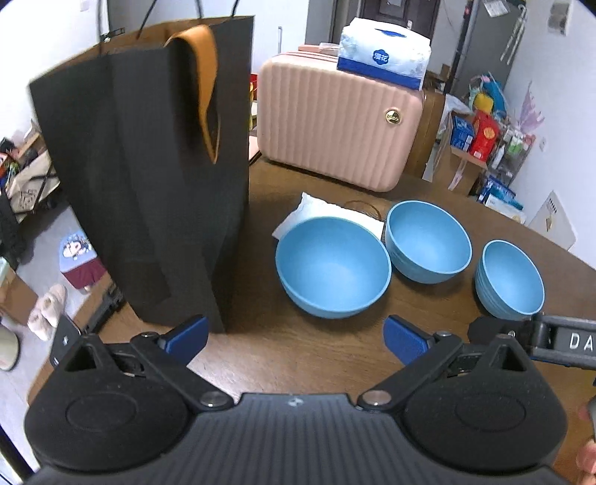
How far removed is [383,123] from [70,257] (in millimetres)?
1369

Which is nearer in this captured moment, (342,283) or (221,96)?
(221,96)

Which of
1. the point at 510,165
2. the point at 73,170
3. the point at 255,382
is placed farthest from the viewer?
the point at 510,165

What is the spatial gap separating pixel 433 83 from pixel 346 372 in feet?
14.473

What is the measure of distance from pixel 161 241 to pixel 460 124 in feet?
6.715

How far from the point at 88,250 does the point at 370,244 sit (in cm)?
125.2

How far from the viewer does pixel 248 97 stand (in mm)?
309

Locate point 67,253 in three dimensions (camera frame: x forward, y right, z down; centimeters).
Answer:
(100.6, -110.4, 2.5)

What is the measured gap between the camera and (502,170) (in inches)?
64.31

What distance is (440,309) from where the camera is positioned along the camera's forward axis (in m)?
0.389

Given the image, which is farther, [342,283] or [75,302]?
[75,302]

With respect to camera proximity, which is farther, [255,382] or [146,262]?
[255,382]

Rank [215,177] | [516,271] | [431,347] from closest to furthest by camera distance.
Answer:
1. [431,347]
2. [215,177]
3. [516,271]

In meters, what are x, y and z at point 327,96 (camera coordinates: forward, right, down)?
(0.427, 0.053, -0.261)

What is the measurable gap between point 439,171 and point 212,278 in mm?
2015

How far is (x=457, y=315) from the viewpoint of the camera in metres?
0.384

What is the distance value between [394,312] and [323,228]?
16.3 cm

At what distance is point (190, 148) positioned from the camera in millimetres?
170

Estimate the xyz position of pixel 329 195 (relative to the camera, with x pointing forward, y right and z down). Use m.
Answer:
(0.539, 0.065, -0.104)

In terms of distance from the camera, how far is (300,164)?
558mm

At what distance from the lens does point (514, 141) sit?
1345 millimetres

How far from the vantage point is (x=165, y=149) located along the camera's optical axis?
15.1 cm

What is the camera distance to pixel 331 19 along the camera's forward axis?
7.740ft
